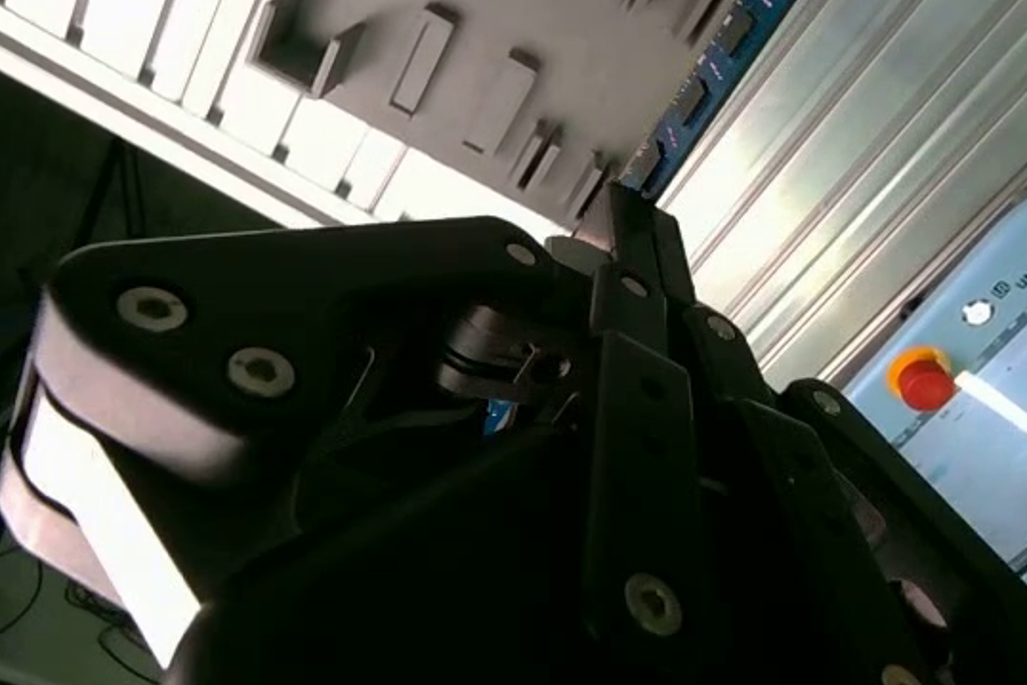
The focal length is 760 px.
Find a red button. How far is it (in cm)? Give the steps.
Pixel: (926, 384)
Edge pixels: (905, 367), (942, 403)
Apparent span = √((942 − 905)² + (403 − 367)²) = 52 px
Physical span ≈ 2.9 cm
Depth = focal length × physical span ÷ apparent span = 760 × 2.9 ÷ 52 = 42.4 cm
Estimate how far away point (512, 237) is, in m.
0.116
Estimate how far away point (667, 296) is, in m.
0.133
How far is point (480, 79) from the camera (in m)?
0.400
